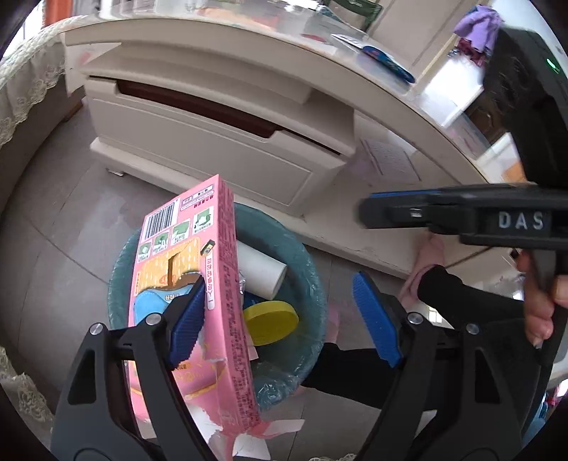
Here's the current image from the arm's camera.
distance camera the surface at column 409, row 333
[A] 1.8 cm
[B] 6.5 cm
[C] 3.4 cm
B
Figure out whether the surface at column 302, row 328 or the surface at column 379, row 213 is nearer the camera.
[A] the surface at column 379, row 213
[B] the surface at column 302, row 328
A
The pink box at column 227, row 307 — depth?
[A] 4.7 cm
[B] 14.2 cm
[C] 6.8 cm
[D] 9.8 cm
D
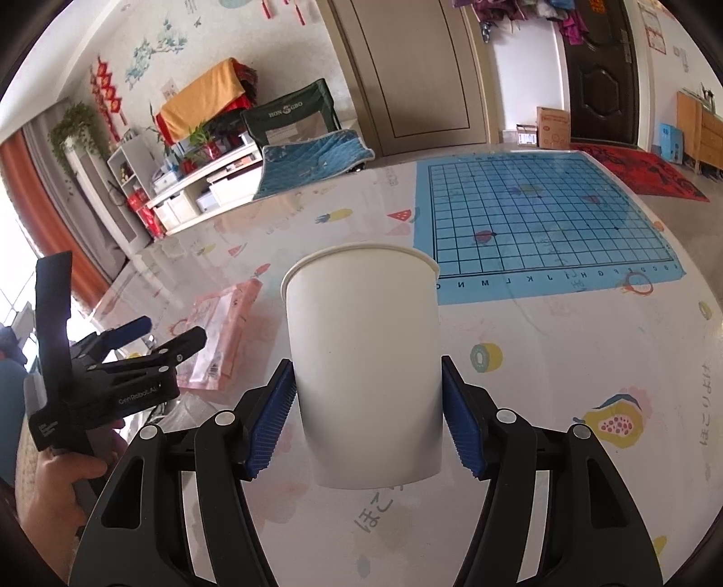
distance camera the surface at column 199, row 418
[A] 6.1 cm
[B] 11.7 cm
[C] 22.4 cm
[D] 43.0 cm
C
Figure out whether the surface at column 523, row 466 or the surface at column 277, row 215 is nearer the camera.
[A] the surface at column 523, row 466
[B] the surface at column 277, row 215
A
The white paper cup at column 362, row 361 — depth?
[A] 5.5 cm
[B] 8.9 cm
B
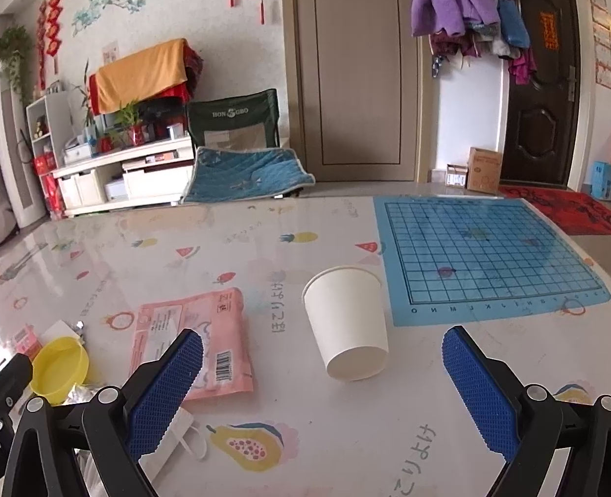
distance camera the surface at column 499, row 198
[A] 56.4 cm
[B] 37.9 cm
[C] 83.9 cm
A
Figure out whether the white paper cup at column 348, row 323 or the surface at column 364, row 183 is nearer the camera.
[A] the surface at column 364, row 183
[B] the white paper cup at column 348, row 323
B
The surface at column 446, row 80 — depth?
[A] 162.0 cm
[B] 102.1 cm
A
